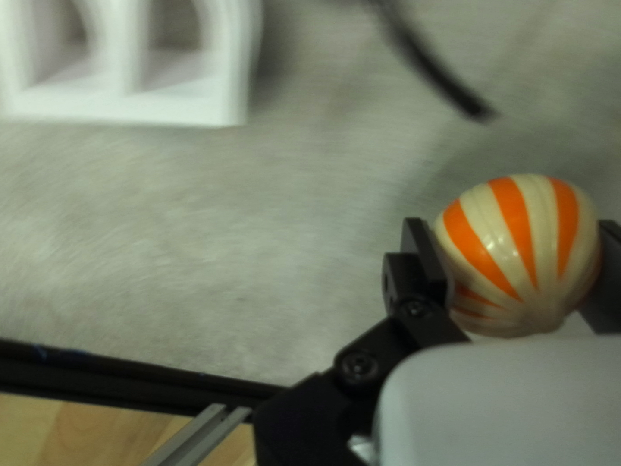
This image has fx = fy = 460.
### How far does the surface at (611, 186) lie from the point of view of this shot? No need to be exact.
24 centimeters

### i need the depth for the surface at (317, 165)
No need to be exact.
20 centimeters

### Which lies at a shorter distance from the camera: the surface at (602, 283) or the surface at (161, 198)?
The surface at (602, 283)

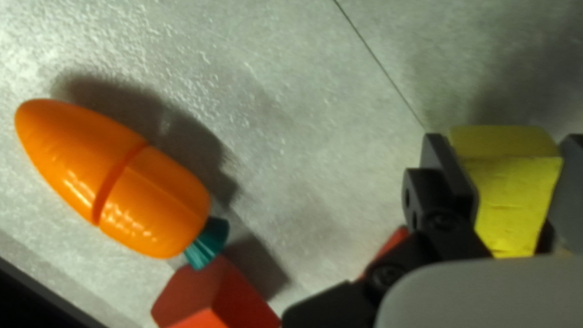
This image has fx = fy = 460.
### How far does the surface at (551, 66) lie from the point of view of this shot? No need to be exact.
17 centimeters

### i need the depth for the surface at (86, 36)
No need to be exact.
16 centimeters

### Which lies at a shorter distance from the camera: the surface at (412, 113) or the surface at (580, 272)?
The surface at (580, 272)

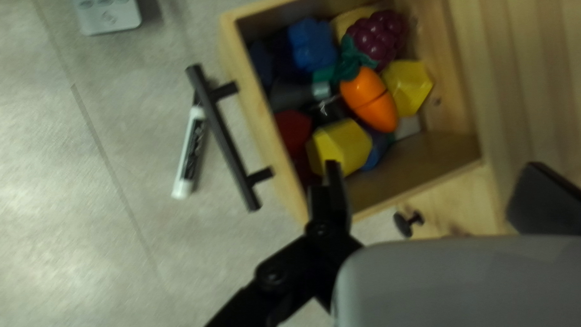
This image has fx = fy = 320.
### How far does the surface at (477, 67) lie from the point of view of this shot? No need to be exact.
21 centimeters

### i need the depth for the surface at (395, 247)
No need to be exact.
8 centimeters

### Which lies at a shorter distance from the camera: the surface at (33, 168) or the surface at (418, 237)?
The surface at (33, 168)

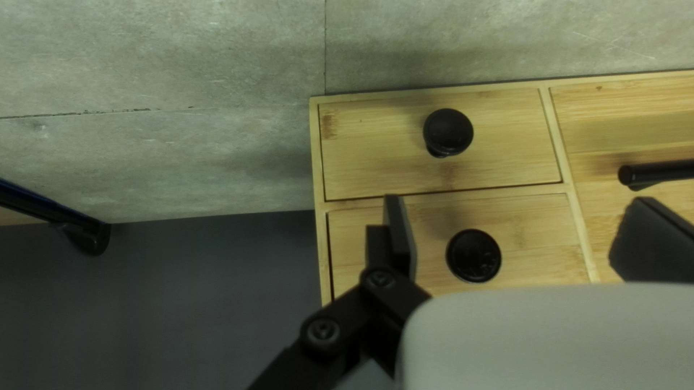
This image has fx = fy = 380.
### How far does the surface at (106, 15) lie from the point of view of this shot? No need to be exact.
19 centimeters

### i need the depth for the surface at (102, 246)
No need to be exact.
54 centimeters

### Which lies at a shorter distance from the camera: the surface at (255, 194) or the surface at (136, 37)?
The surface at (136, 37)

